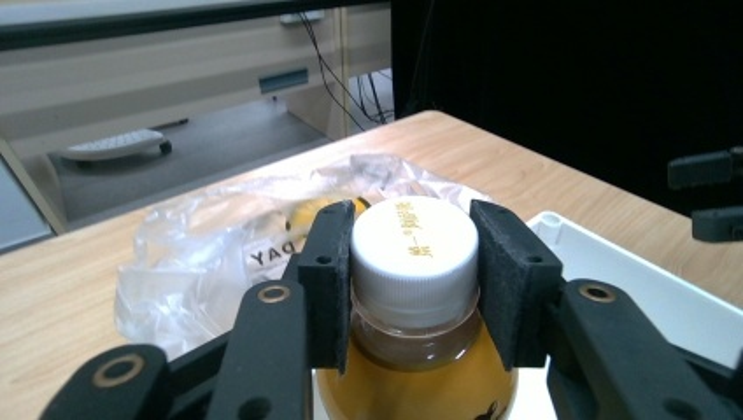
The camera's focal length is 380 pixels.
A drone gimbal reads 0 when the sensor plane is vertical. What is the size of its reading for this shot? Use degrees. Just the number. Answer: 36
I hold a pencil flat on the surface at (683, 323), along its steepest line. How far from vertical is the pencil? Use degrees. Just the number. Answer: 5
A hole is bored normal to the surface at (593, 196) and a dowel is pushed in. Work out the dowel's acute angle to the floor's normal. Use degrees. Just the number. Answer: 0
